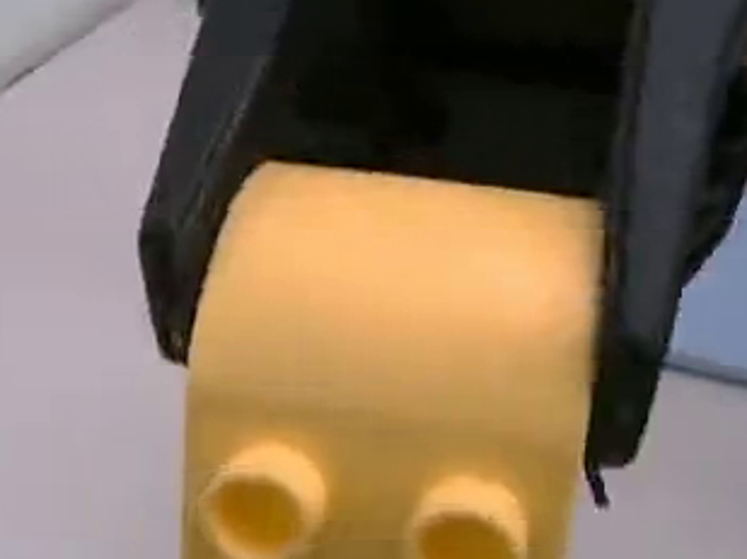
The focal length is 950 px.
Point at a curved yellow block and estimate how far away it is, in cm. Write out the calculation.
Position in the image: (395, 315)
Edges: (185, 445), (574, 493)
Span in pixels = sqrt((574 - 185)^2 + (493 - 445)^2) = 392 px
Actual span ≈ 3.2 cm
Distance = focal length * actual span / span in pixels = 950 * 3.2 / 392 = 7.8 cm
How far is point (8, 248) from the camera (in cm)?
53.8
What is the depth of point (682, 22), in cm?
8.2
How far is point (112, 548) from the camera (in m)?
0.372
